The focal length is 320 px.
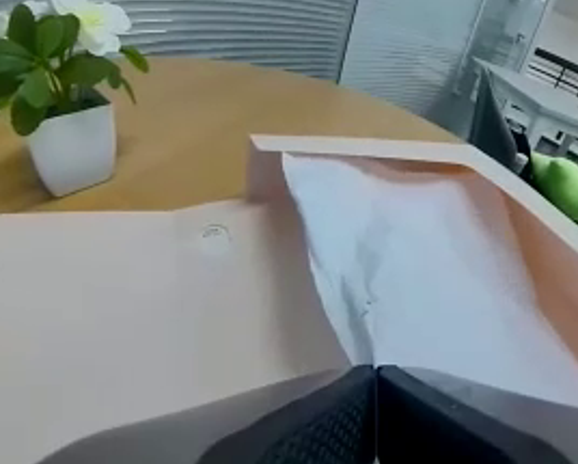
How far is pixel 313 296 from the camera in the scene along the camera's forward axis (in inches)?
7.88

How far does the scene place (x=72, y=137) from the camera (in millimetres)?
225

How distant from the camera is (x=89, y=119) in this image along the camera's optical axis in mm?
226

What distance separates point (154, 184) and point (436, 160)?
241 mm

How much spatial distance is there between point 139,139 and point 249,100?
19.3cm

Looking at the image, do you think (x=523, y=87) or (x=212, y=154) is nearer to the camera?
(x=212, y=154)

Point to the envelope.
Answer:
(46,309)

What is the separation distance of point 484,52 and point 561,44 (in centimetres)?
328.4

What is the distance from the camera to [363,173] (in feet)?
0.772

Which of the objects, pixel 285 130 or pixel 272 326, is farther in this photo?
pixel 285 130

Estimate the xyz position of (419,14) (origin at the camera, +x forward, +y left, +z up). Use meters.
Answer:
(1.177, -0.535, 0.974)

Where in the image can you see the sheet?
(415, 268)

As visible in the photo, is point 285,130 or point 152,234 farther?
point 285,130

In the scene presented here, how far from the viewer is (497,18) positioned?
1653 mm

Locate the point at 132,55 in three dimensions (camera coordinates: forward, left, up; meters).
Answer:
(0.249, 0.136, 0.143)

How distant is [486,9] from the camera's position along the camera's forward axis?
4.934 feet

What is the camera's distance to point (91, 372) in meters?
0.152

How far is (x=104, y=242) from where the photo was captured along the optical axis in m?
0.215

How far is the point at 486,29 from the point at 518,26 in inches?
31.70
